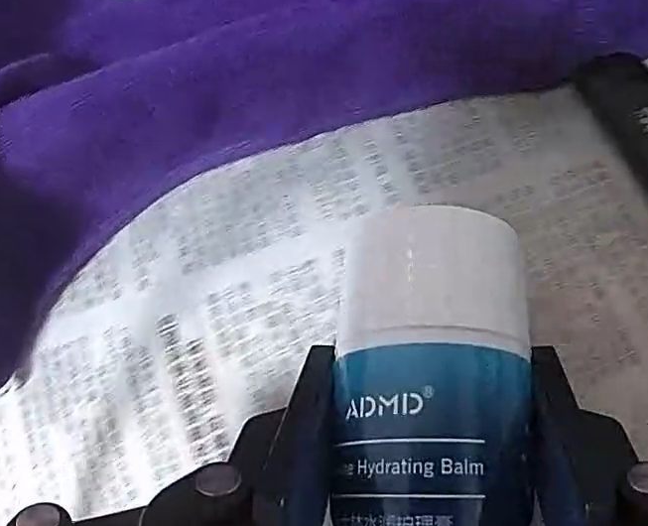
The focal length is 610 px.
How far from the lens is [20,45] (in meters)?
0.157

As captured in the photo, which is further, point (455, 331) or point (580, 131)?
point (580, 131)

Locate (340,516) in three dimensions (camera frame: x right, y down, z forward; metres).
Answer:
(0.002, 0.042, 0.095)

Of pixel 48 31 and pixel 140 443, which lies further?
pixel 48 31

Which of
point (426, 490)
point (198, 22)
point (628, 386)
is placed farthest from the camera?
point (198, 22)

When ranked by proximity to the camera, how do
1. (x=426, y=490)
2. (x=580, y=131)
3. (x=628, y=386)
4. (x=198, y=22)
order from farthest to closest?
(x=198, y=22) → (x=580, y=131) → (x=628, y=386) → (x=426, y=490)

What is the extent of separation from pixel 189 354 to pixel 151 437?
0.021 meters

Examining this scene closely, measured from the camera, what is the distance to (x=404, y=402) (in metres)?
0.094

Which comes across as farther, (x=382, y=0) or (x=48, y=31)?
(x=48, y=31)

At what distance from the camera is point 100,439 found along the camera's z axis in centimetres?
13.2

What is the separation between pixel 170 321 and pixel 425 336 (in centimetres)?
6.9

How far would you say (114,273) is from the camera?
0.484 feet

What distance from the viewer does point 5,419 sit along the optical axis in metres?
0.136

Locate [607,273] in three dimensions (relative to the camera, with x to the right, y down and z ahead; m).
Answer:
(0.065, 0.003, 0.129)

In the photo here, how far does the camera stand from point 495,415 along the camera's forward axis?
9.3cm

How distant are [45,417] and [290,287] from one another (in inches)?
2.74

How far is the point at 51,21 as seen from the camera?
0.173 meters

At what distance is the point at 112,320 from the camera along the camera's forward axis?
14.3 cm

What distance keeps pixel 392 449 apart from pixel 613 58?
115 mm

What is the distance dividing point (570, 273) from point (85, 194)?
0.116m

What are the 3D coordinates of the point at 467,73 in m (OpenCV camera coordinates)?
(0.035, -0.047, 0.142)

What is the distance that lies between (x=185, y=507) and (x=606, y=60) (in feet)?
0.462

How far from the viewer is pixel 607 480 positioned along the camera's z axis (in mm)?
75
